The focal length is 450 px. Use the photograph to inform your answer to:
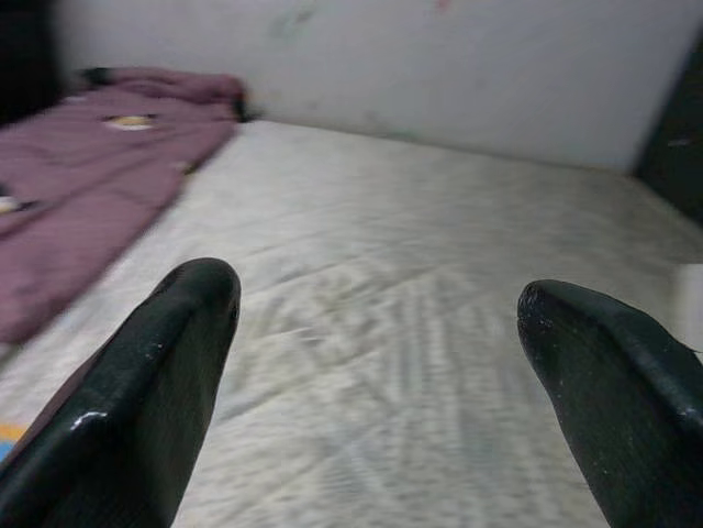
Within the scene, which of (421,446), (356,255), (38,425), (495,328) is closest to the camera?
(38,425)

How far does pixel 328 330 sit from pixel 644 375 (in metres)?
0.539

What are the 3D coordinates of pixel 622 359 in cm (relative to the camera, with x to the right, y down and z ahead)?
(4.0, 1.4, 6.6)

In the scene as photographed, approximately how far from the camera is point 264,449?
0.436 m

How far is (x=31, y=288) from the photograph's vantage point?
547mm

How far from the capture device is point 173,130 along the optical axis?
104.5 centimetres

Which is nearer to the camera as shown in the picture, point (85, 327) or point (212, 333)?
point (212, 333)

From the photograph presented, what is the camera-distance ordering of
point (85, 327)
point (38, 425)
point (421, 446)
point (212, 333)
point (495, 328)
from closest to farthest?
point (38, 425), point (212, 333), point (421, 446), point (85, 327), point (495, 328)

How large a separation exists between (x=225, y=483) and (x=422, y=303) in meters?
0.371

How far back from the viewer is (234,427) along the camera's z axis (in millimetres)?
451

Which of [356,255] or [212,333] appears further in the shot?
[356,255]

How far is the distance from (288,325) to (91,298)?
0.260 meters

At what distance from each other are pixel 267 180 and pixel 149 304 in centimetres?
91.0

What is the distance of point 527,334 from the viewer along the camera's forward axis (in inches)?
3.89

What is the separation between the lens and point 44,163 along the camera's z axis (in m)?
0.845

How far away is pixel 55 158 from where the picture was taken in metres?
0.866

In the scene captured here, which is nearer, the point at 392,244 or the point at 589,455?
the point at 589,455

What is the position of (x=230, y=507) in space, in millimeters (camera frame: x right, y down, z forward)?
(-108, 211, 385)

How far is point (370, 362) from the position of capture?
1.811ft

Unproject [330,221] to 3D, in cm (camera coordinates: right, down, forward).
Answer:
(-4.7, -8.0, 84.5)

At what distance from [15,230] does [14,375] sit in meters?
0.276

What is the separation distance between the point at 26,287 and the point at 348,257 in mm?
442

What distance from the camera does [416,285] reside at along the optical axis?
0.707 m
